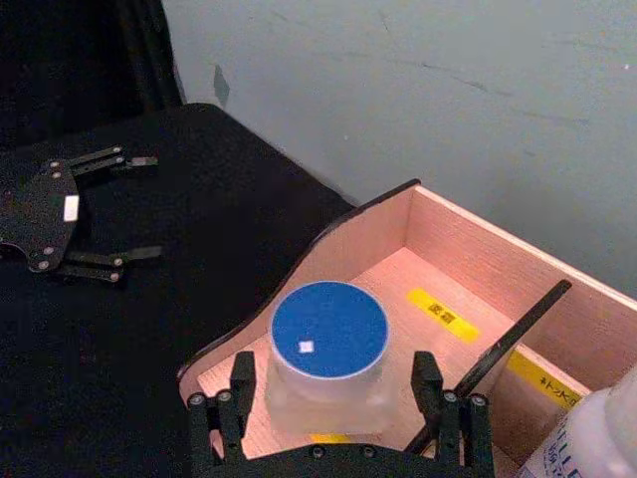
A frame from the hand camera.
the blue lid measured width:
4.9 centimetres.
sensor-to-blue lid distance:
16.3 centimetres.
